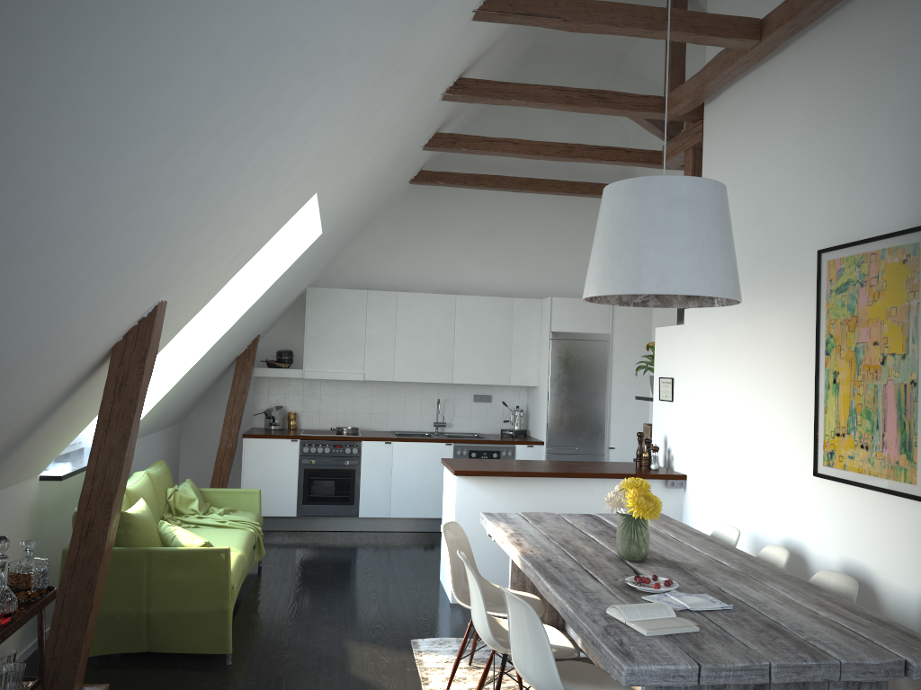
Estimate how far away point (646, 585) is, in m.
3.11
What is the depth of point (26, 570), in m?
2.89
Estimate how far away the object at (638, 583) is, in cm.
310.9
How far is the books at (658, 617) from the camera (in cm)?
269.8
